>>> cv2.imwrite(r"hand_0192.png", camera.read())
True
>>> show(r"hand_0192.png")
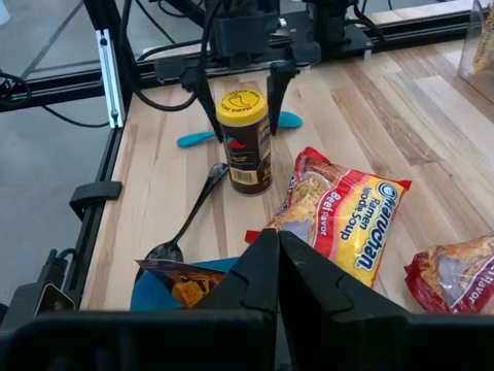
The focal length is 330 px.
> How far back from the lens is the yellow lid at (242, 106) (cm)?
around 31.5 centimetres
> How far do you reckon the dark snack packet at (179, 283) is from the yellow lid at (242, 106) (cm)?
around 17.3 centimetres
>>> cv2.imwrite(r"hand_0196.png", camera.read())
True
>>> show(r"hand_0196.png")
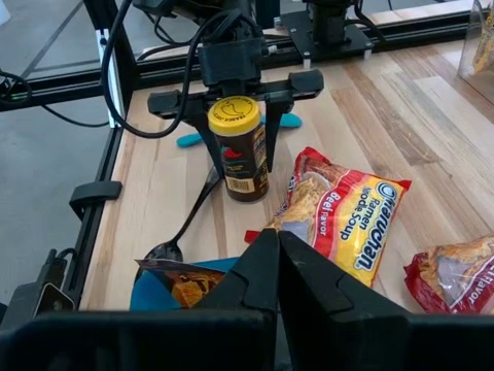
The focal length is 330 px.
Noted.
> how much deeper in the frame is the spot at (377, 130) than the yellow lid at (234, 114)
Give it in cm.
around 13.7 centimetres
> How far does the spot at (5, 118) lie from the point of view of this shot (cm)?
around 226.5 centimetres
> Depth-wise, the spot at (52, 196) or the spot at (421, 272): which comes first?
the spot at (421, 272)
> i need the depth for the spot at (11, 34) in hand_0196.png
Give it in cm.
around 346.2 centimetres
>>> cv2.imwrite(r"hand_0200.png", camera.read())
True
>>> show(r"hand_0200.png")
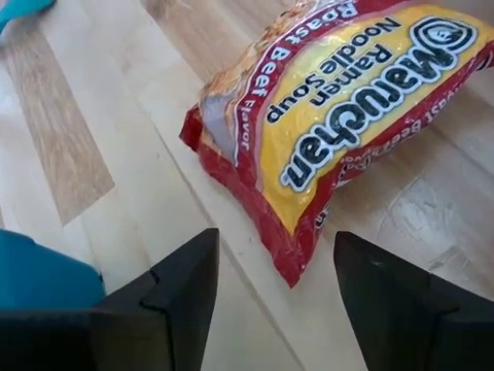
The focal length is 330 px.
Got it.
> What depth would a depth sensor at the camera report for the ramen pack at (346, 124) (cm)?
around 12.1 centimetres
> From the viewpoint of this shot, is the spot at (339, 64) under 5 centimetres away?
no
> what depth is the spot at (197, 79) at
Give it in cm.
around 23.0 centimetres
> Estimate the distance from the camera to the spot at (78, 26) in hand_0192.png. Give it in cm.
around 336.2 centimetres
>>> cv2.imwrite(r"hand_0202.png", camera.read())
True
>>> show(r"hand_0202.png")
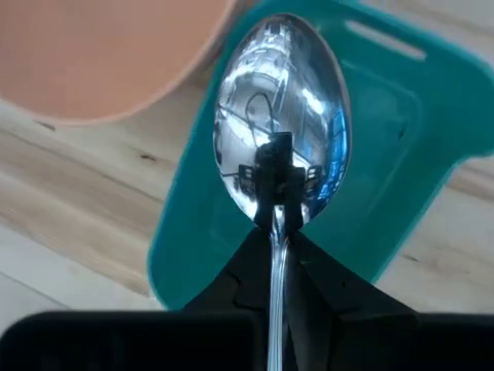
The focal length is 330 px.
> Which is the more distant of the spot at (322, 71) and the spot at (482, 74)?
the spot at (482, 74)
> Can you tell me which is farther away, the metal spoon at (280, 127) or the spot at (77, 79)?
the spot at (77, 79)
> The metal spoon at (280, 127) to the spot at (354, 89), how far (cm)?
around 10.0 centimetres
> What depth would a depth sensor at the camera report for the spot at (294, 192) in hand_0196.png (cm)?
around 33.5 centimetres
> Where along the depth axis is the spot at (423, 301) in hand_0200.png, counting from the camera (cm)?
around 6.2 centimetres
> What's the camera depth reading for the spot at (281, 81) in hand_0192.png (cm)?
around 37.1 centimetres
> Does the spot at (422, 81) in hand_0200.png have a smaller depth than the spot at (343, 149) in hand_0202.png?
no
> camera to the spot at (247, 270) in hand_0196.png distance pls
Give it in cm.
around 7.4 centimetres
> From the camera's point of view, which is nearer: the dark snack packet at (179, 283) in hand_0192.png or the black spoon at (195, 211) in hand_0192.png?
the dark snack packet
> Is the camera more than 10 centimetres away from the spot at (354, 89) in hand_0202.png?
yes
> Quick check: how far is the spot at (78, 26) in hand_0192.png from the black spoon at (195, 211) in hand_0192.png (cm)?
around 379.0 centimetres
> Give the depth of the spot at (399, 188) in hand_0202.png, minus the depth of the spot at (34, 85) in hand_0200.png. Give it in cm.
-11.9 centimetres
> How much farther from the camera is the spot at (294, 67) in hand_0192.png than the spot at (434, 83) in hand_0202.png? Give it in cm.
21.6 centimetres
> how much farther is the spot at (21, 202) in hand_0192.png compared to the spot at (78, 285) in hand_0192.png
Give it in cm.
around 132.5 centimetres
